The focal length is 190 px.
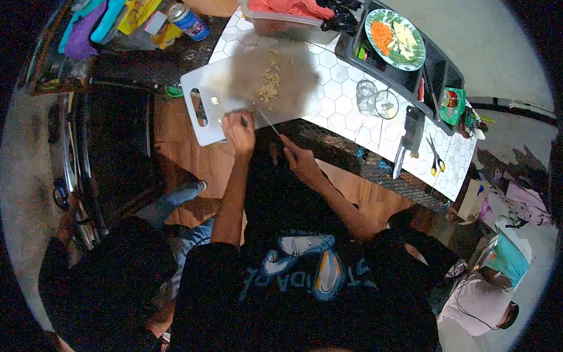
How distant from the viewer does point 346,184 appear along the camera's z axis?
58.90 inches

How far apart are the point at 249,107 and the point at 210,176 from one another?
3.496 feet

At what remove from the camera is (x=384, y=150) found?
56.6cm

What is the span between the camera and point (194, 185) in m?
1.31

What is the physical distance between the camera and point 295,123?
55.1 cm

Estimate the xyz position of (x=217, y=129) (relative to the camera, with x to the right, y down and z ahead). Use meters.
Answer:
(-0.195, -0.145, 0.531)

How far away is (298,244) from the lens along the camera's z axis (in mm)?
342

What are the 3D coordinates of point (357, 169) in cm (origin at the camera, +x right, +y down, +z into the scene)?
(26.3, -2.3, 60.1)

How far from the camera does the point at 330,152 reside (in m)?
0.59

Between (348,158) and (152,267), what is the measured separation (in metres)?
1.03

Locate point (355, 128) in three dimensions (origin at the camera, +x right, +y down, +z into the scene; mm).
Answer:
(240, -154, 548)

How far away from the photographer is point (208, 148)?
1.48 metres

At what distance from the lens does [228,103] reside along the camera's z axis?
511mm

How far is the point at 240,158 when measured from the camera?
0.48 meters
